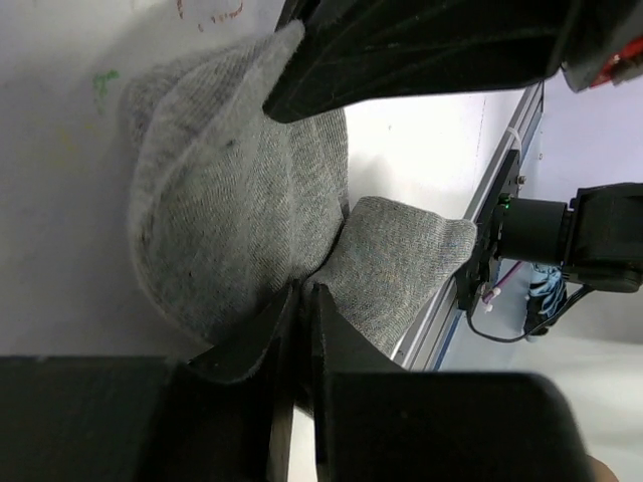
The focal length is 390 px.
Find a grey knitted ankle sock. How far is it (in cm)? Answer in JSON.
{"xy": [237, 208], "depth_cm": 11.2}
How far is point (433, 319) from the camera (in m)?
0.312
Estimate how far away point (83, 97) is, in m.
0.084
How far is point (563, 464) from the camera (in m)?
0.030
